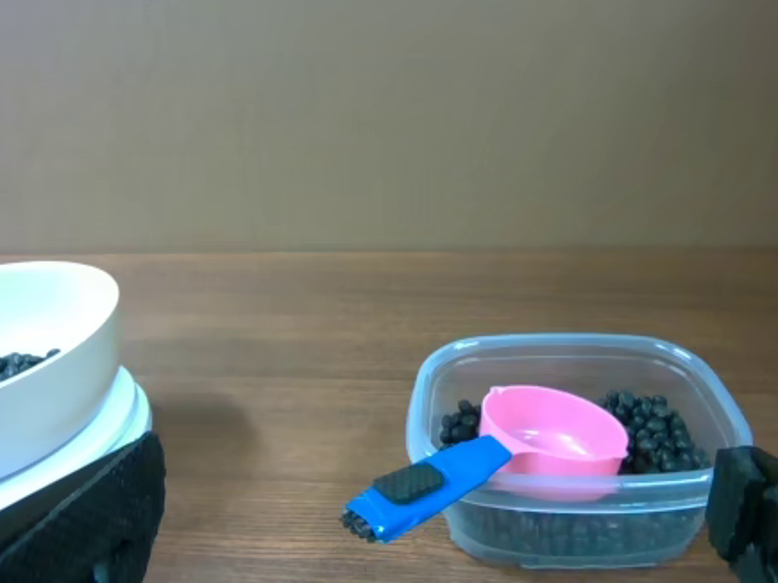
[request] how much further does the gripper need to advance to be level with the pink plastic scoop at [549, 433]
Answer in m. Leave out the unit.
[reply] 0.182
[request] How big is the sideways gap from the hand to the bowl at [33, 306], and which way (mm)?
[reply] 284 left
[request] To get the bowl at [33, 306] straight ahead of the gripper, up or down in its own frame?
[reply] down
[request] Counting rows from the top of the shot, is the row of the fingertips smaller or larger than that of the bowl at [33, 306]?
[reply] larger
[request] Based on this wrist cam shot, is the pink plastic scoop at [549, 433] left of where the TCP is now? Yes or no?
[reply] no
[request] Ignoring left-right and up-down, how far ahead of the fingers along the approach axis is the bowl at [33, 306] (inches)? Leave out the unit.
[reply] 10.6
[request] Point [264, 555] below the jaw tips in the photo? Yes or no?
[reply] yes
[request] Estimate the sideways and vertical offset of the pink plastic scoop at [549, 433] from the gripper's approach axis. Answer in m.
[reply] 0.056 right and 0.151 down
